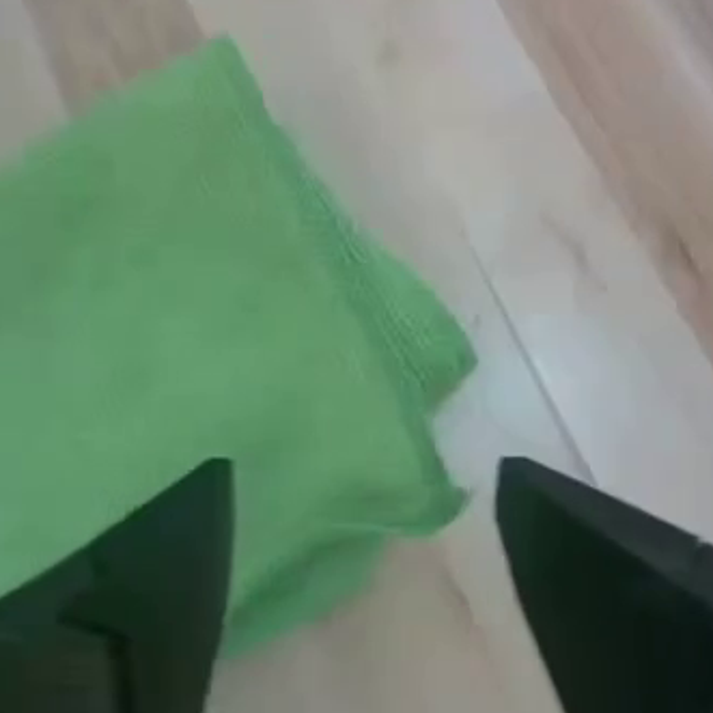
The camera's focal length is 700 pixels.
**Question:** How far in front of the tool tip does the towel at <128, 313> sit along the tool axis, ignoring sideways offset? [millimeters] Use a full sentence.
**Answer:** The towel at <128, 313> lies ahead of the gripper tips, along the gripper axis, by 92 millimetres.

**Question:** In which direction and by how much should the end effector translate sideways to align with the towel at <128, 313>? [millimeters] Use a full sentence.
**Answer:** To be in line with the towel at <128, 313>, the fingertips should slide 59 millimetres left.

